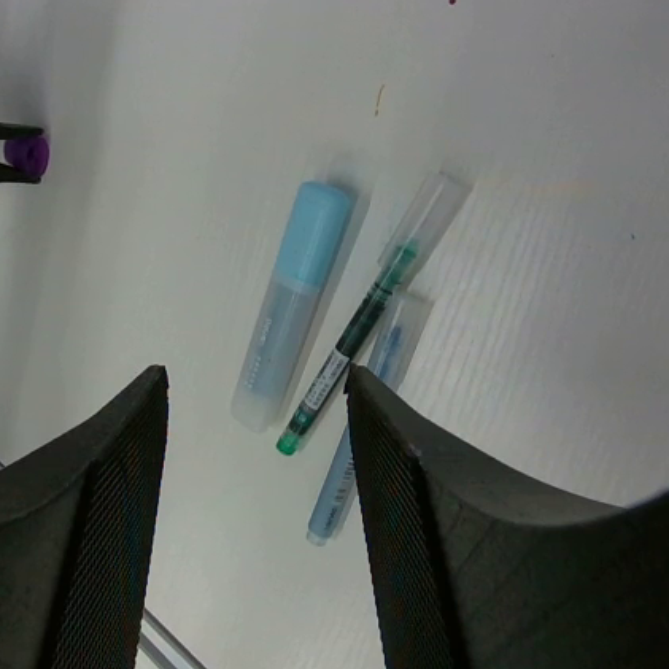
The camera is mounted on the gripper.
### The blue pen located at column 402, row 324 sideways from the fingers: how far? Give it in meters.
0.059 meters to the right.

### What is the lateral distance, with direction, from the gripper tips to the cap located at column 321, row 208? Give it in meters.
0.026 meters to the right, approximately.

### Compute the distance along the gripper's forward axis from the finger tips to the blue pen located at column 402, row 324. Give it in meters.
About 0.073 meters, forward only.

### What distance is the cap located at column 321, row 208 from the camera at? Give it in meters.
Depth: 0.256 meters.

